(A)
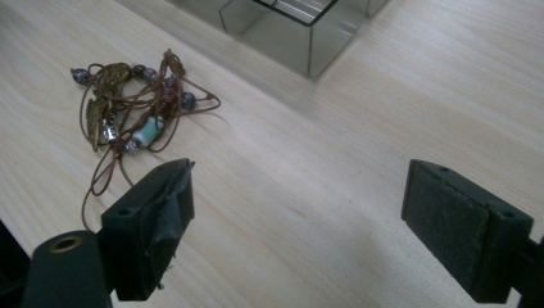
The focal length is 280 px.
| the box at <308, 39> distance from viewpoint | 12 cm |
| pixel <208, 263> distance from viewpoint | 12 cm |
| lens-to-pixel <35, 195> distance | 15 cm |
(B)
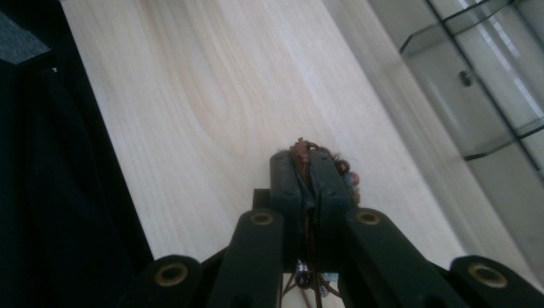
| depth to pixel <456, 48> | 14 cm |
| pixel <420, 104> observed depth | 14 cm |
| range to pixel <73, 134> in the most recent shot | 22 cm |
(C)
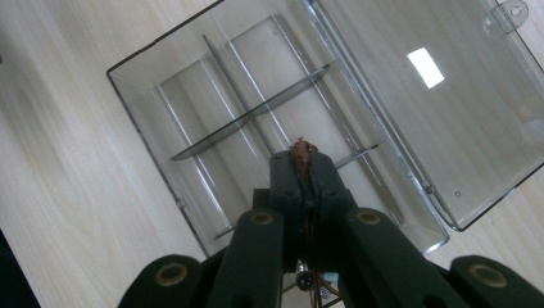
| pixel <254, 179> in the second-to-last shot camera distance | 14 cm |
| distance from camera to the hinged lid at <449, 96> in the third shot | 19 cm |
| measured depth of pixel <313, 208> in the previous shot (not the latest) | 8 cm |
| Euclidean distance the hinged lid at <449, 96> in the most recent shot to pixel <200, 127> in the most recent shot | 18 cm |
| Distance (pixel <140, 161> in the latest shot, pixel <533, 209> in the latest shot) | 28 cm |
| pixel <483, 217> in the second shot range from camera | 13 cm |
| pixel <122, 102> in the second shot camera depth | 16 cm |
